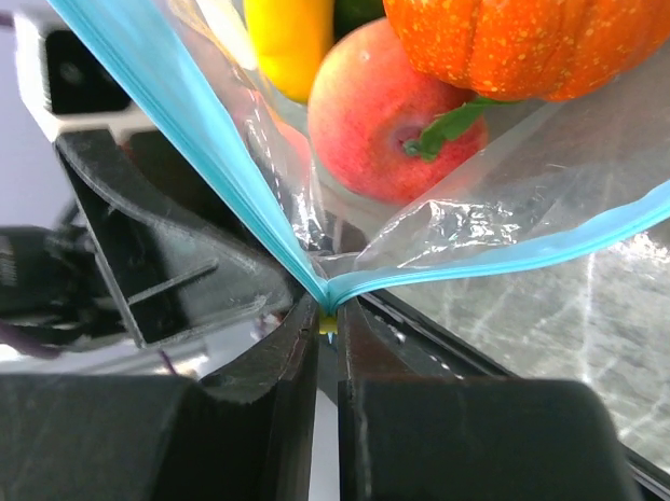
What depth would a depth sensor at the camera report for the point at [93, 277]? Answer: 0.252m.
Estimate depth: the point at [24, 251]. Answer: 0.229m.
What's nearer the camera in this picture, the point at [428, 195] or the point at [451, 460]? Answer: The point at [451, 460].
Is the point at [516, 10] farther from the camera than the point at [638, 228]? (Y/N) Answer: N.
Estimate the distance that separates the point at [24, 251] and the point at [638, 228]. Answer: 0.299m.
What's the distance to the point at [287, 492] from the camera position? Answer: 0.071m.
